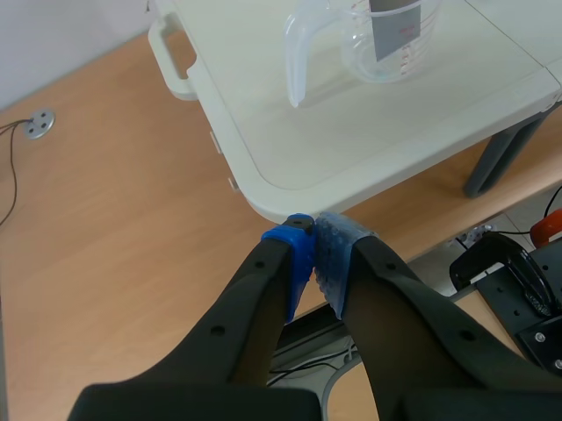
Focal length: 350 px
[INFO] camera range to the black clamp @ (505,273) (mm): 423
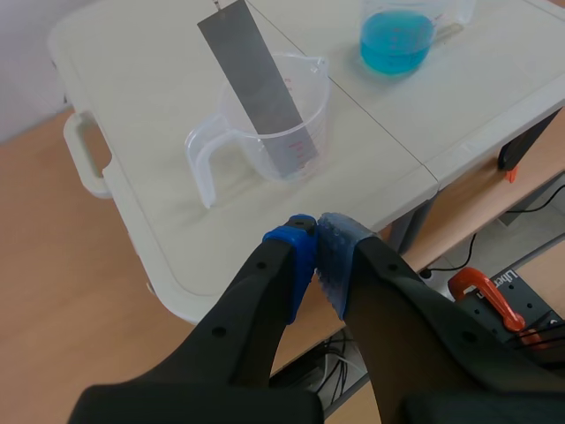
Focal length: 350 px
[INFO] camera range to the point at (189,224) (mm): 332
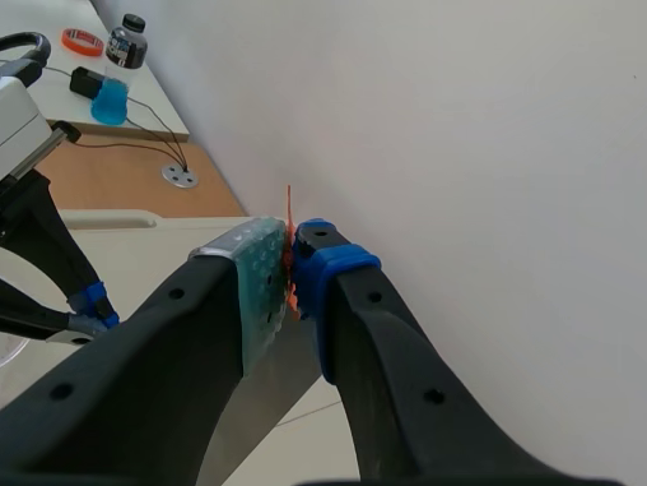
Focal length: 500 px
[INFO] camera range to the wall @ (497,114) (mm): 634
